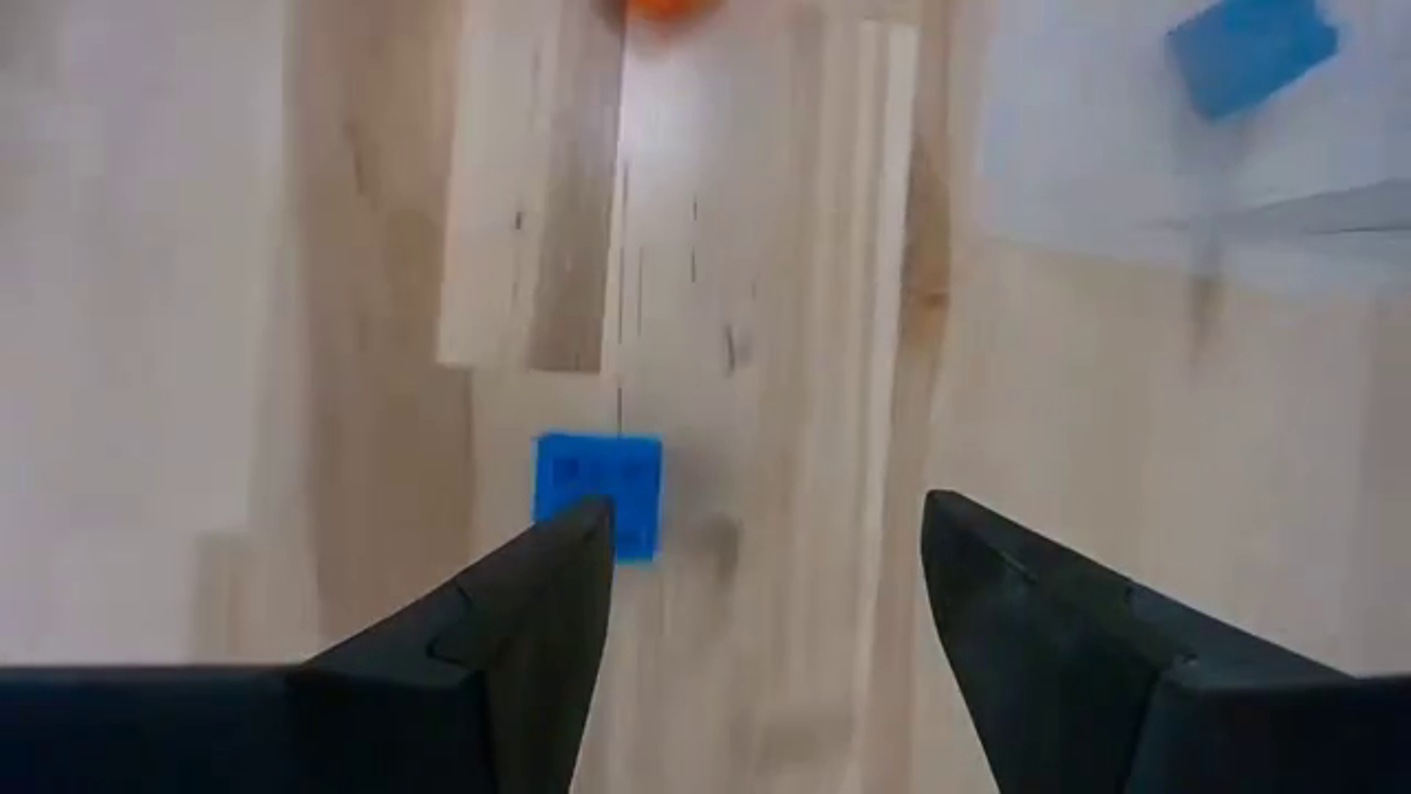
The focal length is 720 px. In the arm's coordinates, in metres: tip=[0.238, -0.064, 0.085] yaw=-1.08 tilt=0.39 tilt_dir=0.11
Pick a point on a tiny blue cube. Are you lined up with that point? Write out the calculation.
Tiny blue cube: pixel (589, 464)
Spot straight below the gripper: (693, 474)
Error right in the picture: about -0.029 m
Error up in the picture: about 0.004 m
Picture right, in the arm's axes = (cos(yaw), sin(yaw)) = (cos(-1.08), sin(-1.08)) = (0.471, -0.882)
Picture up, in the arm's axes = (-sin(yaw), cos(yaw)) = (0.882, 0.471)
Move = error right * picture right + error up * picture up = -0.029 * (0.471, -0.882) + 0.004 * (0.882, 0.471) = (-0.010, 0.027) m
Target = tip + move = (0.238, -0.064) + (-0.010, 0.027) = (0.228, -0.037) m
Distance to move = sqrt((-0.010)^2 + 0.027^2) = 0.029 m
Lined up (within 0.02 m)? 0.029 >= 0.02, so no
